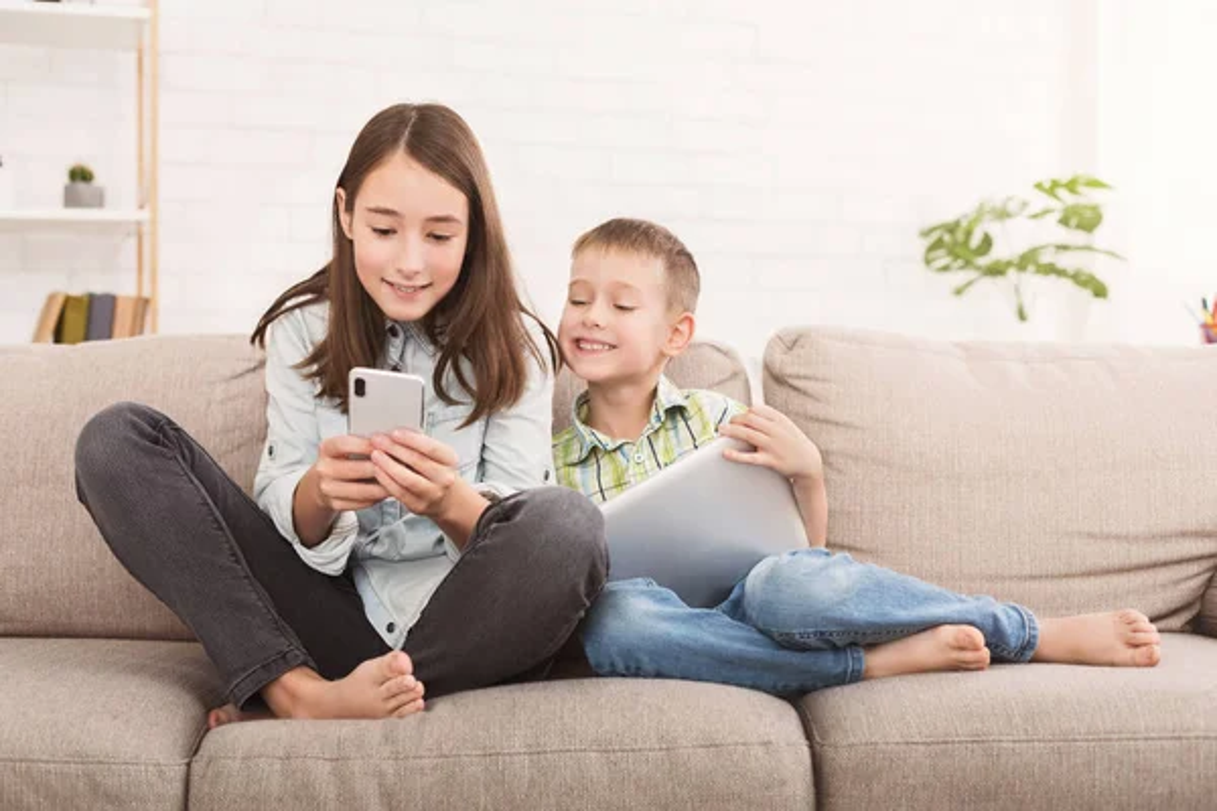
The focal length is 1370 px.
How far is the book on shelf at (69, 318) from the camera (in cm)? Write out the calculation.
Edges: (77, 294), (69, 344)
True size ≈ 11.3 cm
Apparent size = √((77 − 69)² + (344 − 294)²) = 51 px
Depth = focal length × true size / apparent size = 1370 × 11.3 / 51 = 303.5 cm
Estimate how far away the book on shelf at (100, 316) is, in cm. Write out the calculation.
Edges: (103, 293), (98, 340)
True size ≈ 10.8 cm
Apparent size = √((103 − 98)² + (340 − 293)²) = 47 px
Depth = focal length × true size / apparent size = 1370 × 10.8 / 47 = 314.8 cm
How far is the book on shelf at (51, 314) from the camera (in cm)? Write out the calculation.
Edges: (56, 291), (43, 344)
True size ≈ 12.4 cm
Apparent size = √((56 − 43)² + (344 − 291)²) = 55 px
Depth = focal length × true size / apparent size = 1370 × 12.4 / 55 = 308.9 cm
